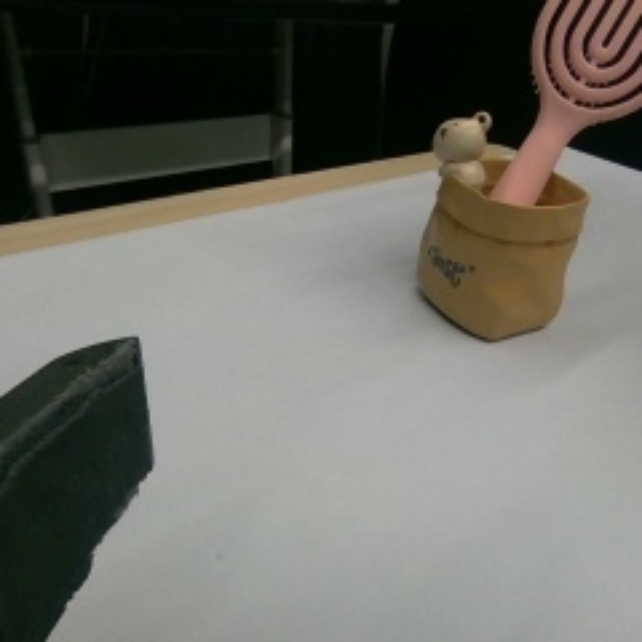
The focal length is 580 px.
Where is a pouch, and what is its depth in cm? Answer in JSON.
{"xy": [496, 247], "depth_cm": 28.2}
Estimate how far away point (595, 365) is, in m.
0.305
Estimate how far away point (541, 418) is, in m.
0.263
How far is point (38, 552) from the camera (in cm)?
6.0
